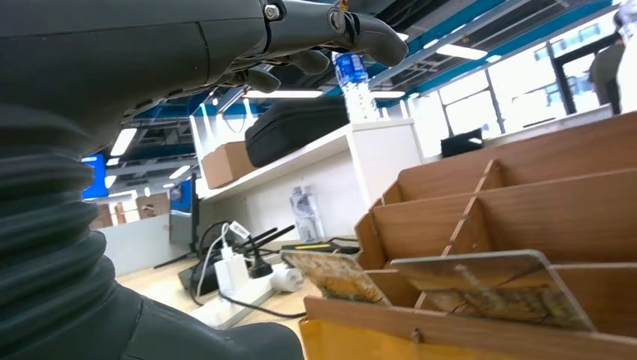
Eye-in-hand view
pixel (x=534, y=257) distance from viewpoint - 101 mm
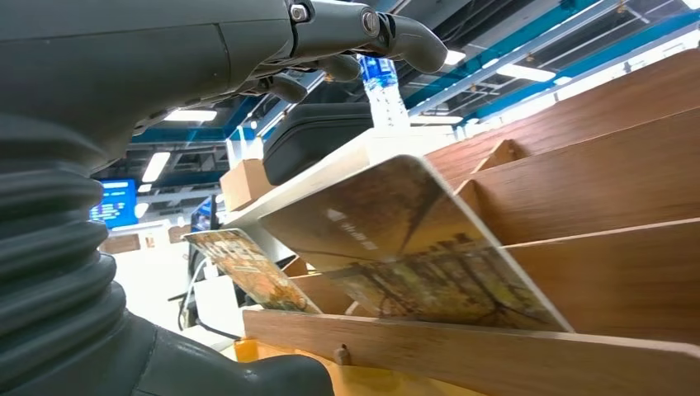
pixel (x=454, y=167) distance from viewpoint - 251 mm
